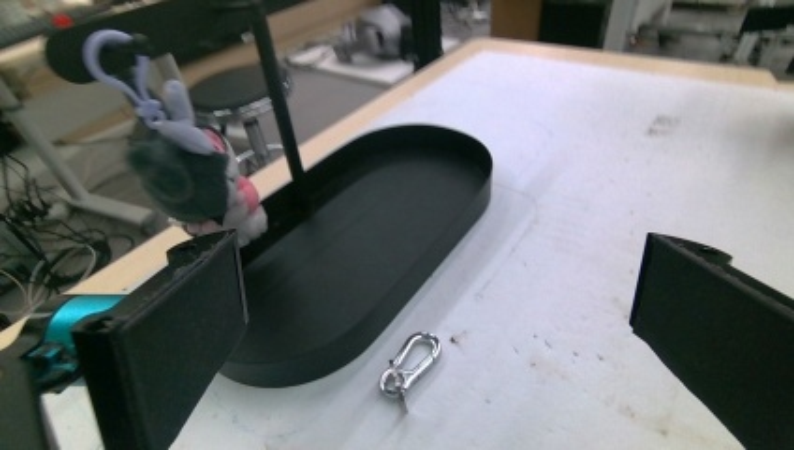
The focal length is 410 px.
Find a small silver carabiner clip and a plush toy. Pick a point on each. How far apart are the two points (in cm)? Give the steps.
Small silver carabiner clip: at (397, 379), depth ~ 24.3 cm
Plush toy: at (182, 162), depth ~ 23.4 cm
Gap across the image ~ 17.9 cm
Depth gap = 24.3 - 23.4 = 0.9 cm
Straight-line distance = sqrt(gap across the image**2 + depth gap**2) = sqrt(17.9**2 + 0.9**2) = 17.9 cm
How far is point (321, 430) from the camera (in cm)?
22.9
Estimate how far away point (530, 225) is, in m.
0.338
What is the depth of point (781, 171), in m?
0.359
